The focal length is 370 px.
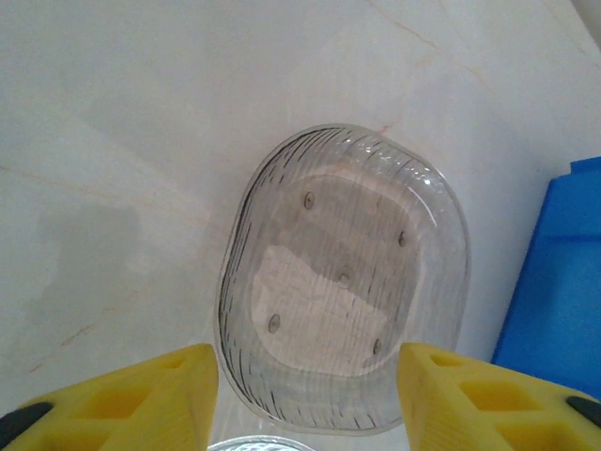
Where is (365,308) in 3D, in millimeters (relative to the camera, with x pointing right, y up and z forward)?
(36, -46, 204)

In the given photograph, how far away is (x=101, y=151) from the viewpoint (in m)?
0.145

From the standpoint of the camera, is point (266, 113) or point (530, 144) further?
point (530, 144)

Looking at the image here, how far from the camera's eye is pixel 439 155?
0.233 m

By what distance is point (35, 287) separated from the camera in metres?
0.134

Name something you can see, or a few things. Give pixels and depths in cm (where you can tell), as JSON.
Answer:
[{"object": "countertop", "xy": [141, 141], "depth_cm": 15.2}, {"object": "plastic bin", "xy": [563, 282], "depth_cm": 23.6}, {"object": "clear grey plate", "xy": [343, 277]}]

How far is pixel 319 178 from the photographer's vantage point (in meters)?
0.192

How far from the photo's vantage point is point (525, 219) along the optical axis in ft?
0.900

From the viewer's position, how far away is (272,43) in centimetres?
18.0

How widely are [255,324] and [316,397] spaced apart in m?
0.053

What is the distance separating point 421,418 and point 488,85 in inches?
9.89

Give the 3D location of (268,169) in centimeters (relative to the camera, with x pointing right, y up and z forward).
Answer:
(-1.6, 2.7, 17.8)

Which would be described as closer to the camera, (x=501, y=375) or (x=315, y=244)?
(x=501, y=375)

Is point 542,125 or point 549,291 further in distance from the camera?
point 542,125

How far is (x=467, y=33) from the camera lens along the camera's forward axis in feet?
0.813

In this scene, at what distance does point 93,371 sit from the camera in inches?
5.60

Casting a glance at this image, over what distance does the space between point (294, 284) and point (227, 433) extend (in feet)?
0.243

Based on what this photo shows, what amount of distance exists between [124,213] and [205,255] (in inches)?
1.46
